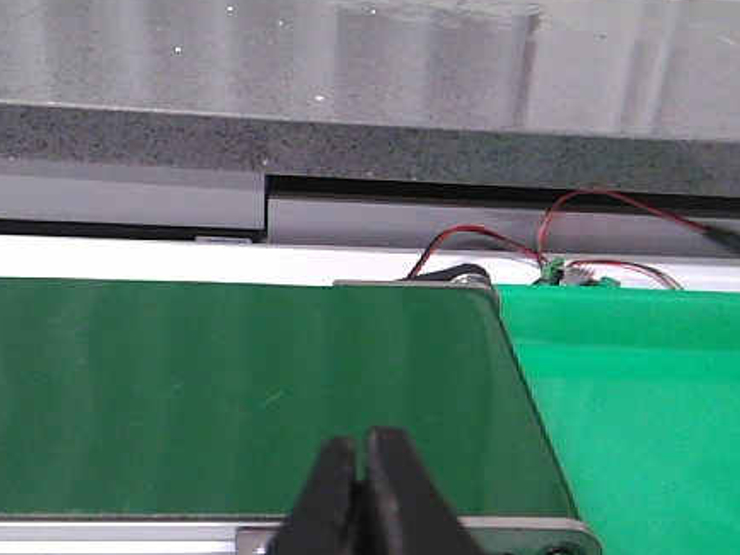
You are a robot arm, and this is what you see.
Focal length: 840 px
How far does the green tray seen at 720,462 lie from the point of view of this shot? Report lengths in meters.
About 0.403 m.
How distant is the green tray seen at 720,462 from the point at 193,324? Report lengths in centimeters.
It comes to 25.4 cm.
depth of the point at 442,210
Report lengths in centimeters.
I'd estimate 59.0 cm.
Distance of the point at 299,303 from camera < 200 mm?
Nope.
